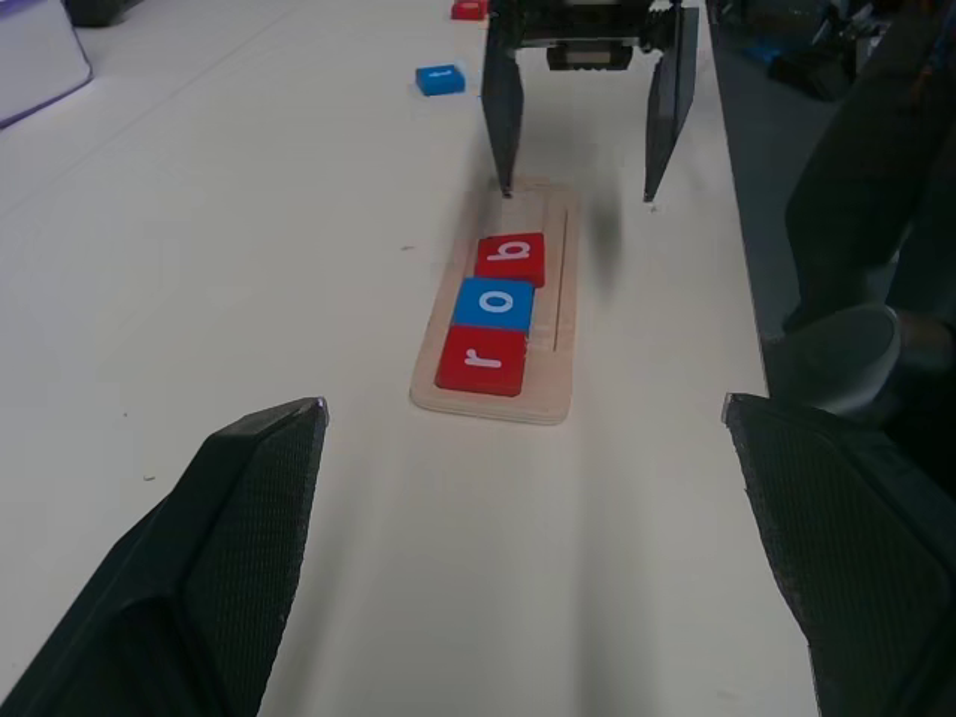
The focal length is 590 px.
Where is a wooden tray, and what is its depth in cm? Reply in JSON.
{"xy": [545, 374], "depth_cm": 23.1}
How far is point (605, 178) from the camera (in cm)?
34.2
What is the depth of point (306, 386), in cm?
23.5
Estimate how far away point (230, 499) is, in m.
0.067
